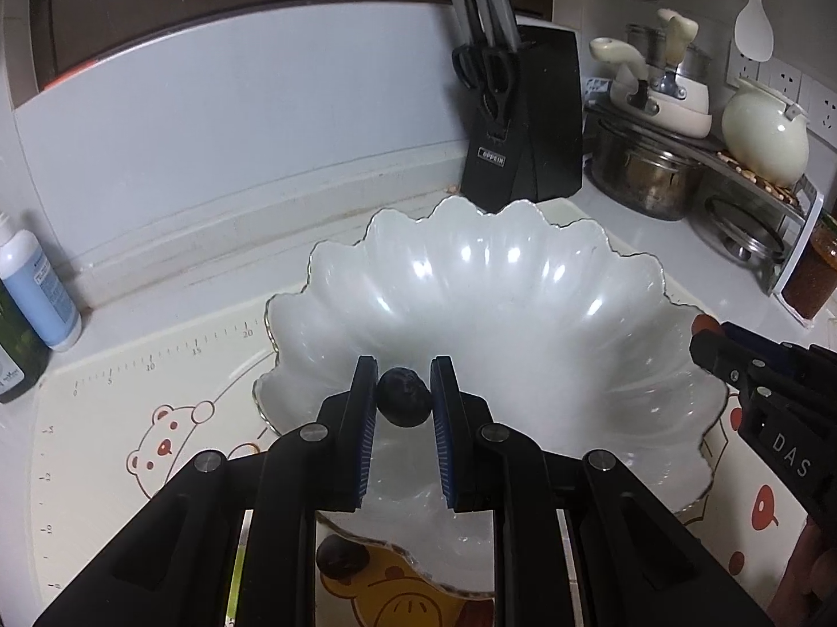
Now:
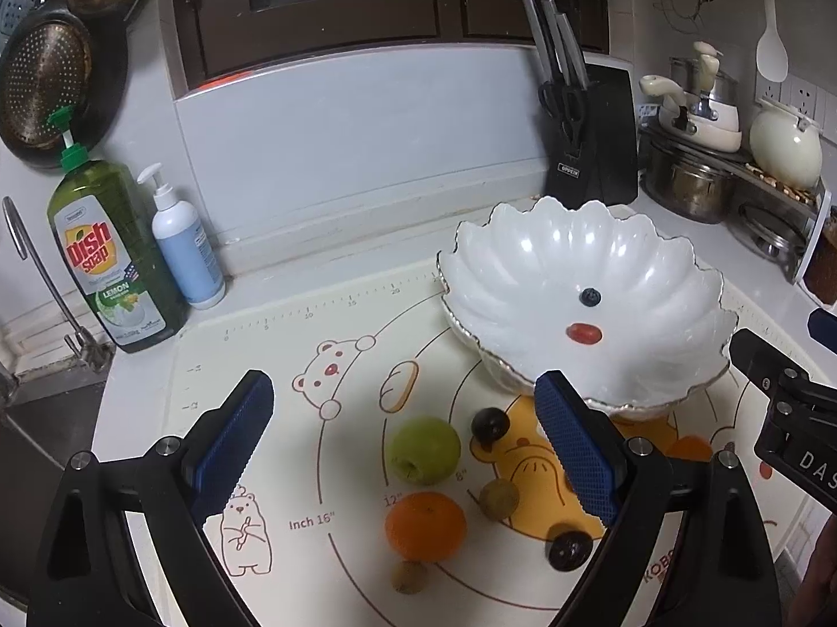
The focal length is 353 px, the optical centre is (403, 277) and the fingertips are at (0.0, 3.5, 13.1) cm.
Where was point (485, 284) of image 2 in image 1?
[354, 332]
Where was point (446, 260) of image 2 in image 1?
[284, 307]
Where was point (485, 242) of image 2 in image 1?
[359, 268]
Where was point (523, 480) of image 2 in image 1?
[393, 622]
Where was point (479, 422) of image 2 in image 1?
[323, 558]
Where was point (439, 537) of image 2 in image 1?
out of view
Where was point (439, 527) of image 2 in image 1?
out of view
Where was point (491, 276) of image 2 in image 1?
[364, 319]
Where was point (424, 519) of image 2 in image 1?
out of view
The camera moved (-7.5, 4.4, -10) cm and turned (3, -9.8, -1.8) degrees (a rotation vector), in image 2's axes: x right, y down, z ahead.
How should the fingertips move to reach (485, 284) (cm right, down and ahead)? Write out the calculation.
Match in image 1: (354, 332)
Lens distortion: small
Corrected for the turn = (354, 332) rotated by (-3, 9.8, 1.8) degrees = (413, 350)
Parallax in x = 413 - 485 = -72 px
Pixels from centre = 413 - 403 = 10 px
Depth = (focal length * move right - pixels from centre * move ahead) / parallax = (353 * (-7.5) - 10 * (-10)) / (-72) = (-2647.5 - (-100)) / (-72) = -2547.5 / (-72) = 35.4 cm
Right of the camera: about 8.4 cm
Down from the camera: about 0.7 cm
From the fingertips = (right, down, depth) - fingertips = (8.4, 0.7, 35.4) - (0.0, 3.5, 13.1) = (8.4, -2.8, 22.3) cm
Would the fingertips close on that exact spot? no
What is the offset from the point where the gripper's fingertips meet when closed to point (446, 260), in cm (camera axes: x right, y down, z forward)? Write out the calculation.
Match in image 1: (284, 307)
Lens distortion: small
Corrected for the turn = (284, 307) rotated by (-3, 9.8, 1.8) degrees = (347, 321)
Parallax in x = 347 - 446 = -99 px
Pixels from centre = 347 - 403 = -56 px
Depth = (focal length * move right - pixels from centre * move ahead) / parallax = (353 * (-7.5) - (-56) * (-10)) / (-99) = (-2647.5 - 560) / (-99) = -3207.5 / (-99) = 32.4 cm
Right of the camera = (x - centre x) * depth / focal length = (446 - 403) * 32.4 / 353 = 3.9 cm
Down from the camera = (y - centre y) * depth / focal length = (260 - 277) * 32.4 / 353 = -1.6 cm
From the fingertips = (right, down, depth) - fingertips = (3.9, -1.6, 32.4) - (0.0, 3.5, 13.1) = (3.9, -5.1, 19.3) cm
Would the fingertips close on that exact spot? no
